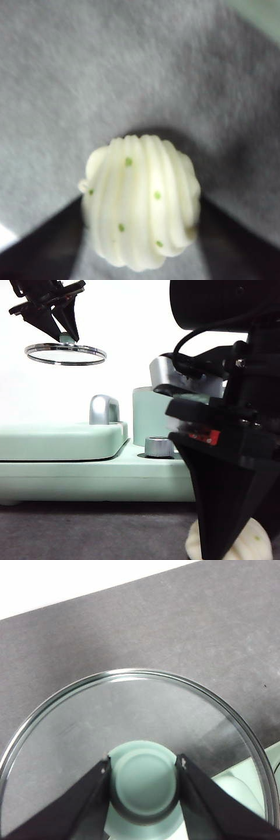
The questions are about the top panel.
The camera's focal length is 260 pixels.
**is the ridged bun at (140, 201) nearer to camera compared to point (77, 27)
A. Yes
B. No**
A

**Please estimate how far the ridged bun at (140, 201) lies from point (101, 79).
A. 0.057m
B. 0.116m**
A

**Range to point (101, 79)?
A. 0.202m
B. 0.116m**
B

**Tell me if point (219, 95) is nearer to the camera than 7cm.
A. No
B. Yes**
A

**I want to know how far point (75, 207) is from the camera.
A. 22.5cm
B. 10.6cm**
B

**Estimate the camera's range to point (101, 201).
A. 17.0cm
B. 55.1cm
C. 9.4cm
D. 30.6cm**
C

